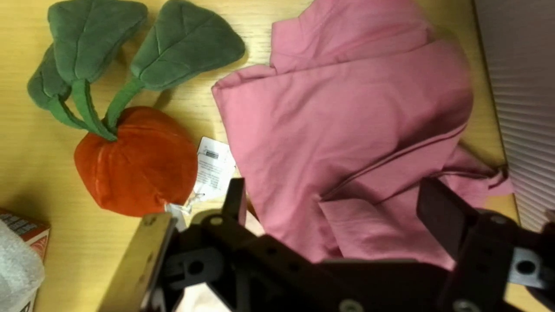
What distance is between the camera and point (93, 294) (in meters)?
0.300

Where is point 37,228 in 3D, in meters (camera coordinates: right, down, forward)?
(-0.209, 0.062, 0.278)

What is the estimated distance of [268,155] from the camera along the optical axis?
0.269 m

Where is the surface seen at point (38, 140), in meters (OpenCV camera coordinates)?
(-0.207, -0.015, 0.275)

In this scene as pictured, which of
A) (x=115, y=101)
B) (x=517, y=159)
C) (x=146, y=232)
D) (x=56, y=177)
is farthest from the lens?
(x=56, y=177)

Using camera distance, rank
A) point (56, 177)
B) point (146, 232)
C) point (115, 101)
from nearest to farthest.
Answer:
point (146, 232)
point (115, 101)
point (56, 177)

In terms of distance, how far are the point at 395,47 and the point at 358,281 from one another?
214 mm

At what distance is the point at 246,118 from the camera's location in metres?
0.263

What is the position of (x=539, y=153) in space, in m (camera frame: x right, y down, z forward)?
(0.180, -0.002, 0.219)

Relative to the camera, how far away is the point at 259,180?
273 mm

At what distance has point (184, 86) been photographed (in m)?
0.260

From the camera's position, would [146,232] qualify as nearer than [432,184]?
Yes

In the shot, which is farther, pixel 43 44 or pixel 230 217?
pixel 43 44

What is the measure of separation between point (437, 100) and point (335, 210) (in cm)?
11.9

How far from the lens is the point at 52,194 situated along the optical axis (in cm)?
28.3

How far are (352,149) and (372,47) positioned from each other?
0.271 ft

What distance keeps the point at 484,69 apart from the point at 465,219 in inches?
7.34

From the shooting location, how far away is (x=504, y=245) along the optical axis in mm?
90

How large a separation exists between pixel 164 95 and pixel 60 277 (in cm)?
20.0

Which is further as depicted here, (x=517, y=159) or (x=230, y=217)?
(x=517, y=159)

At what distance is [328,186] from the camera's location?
0.265 m

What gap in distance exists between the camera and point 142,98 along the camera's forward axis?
0.262 meters

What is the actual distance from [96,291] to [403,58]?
34.1 centimetres
